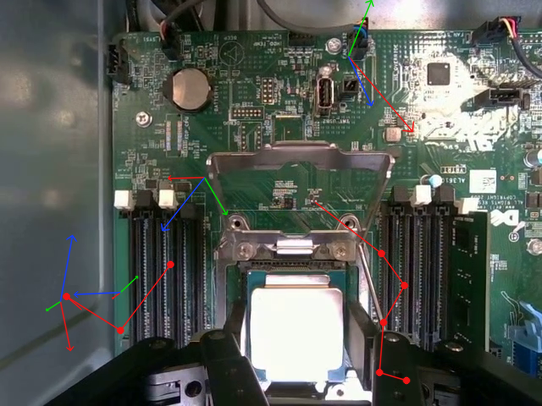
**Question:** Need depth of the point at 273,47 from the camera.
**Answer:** 0.166 m

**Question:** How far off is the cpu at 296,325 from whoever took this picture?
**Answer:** 0.142 m

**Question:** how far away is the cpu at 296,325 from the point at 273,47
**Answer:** 0.133 m

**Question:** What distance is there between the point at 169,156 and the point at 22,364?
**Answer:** 0.103 m

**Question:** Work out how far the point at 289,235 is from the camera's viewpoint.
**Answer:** 0.164 m

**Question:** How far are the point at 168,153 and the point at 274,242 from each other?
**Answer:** 0.070 m

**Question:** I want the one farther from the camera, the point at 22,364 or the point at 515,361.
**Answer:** The point at 515,361

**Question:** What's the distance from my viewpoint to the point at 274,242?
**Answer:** 0.163 m

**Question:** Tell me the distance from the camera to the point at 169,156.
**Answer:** 0.169 m

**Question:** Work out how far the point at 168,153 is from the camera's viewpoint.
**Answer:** 0.169 m

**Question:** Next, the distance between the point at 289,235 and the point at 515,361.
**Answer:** 0.131 m

